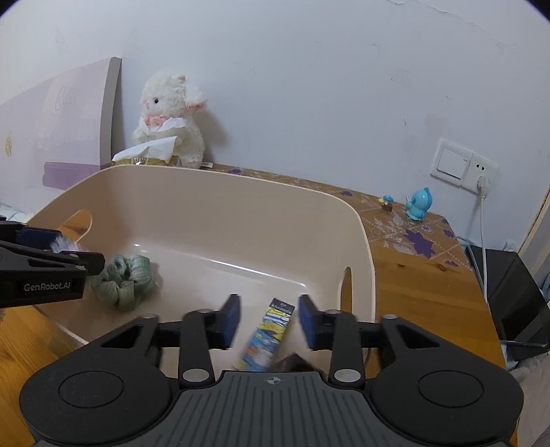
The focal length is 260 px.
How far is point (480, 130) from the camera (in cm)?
38.0
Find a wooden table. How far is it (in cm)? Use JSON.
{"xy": [429, 285], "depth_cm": 32.8}
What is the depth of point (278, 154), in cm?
54.6
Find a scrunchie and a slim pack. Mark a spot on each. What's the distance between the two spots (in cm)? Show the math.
Scrunchie: pixel (124, 280), depth ≈ 25.6 cm
Slim pack: pixel (266, 338), depth ≈ 21.7 cm
Offset across the image ≈ 16.7 cm
Depth offset = 25.6 − 21.7 = 3.9 cm
Distance = √(offset across the image² + depth offset²) = √(16.7² + 3.9²) = 17.1 cm
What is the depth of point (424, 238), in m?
0.43
